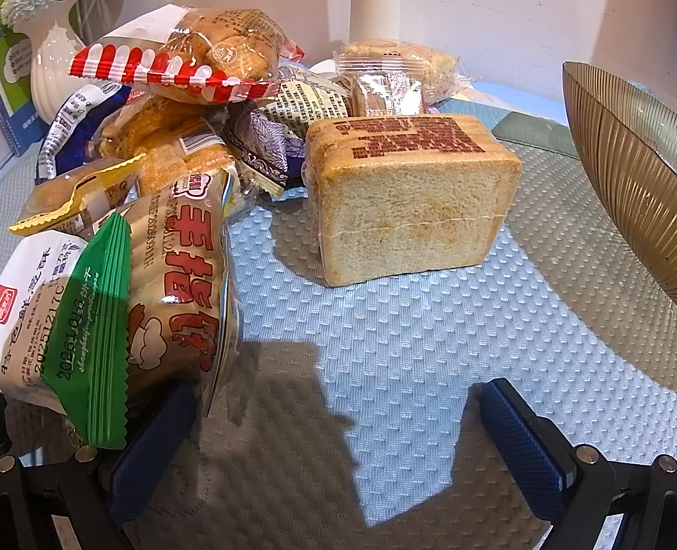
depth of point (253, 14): 0.140 m
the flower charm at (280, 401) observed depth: not in the image
